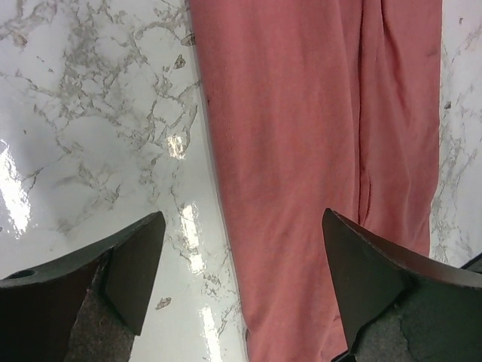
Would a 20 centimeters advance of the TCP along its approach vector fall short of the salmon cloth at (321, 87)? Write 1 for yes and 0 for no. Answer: 0
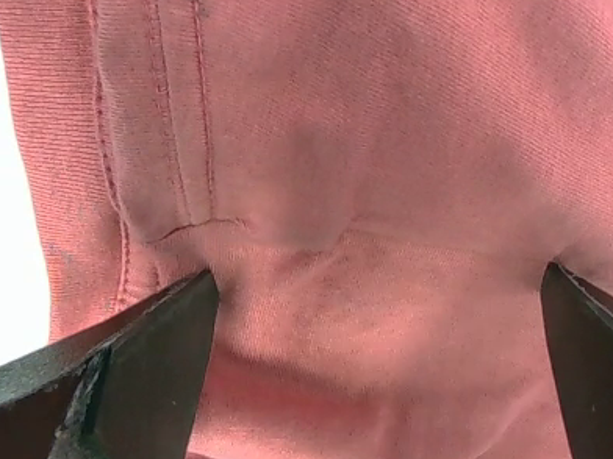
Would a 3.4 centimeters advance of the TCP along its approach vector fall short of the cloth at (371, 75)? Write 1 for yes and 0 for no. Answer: 0
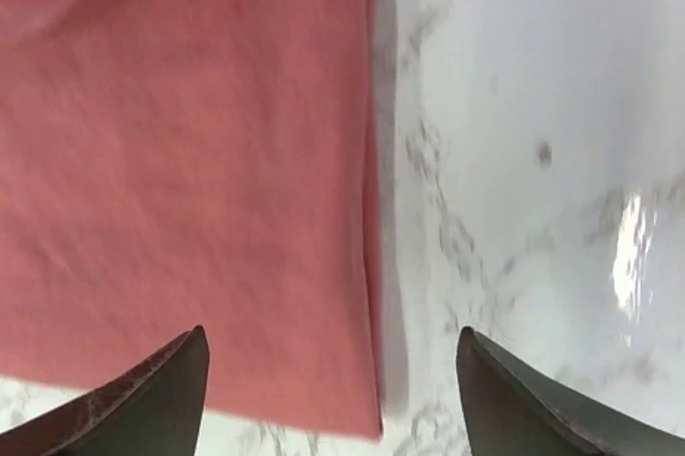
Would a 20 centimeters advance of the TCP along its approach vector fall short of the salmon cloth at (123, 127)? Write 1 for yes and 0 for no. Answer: 0
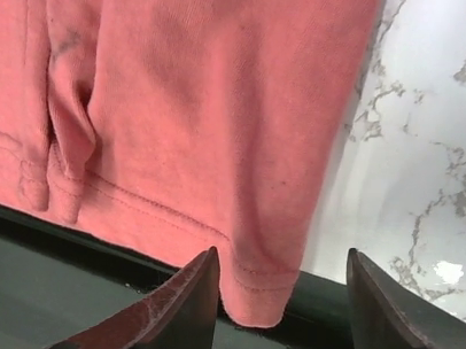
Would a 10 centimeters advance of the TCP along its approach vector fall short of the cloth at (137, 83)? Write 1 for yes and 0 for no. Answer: 0
